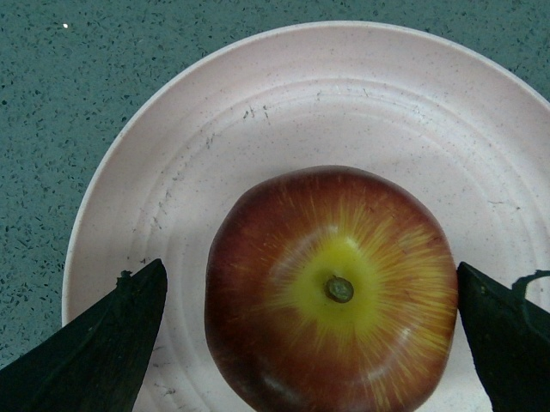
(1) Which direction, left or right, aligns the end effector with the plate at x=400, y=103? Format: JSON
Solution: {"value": "right"}
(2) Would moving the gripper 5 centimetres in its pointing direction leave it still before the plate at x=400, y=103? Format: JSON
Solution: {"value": true}
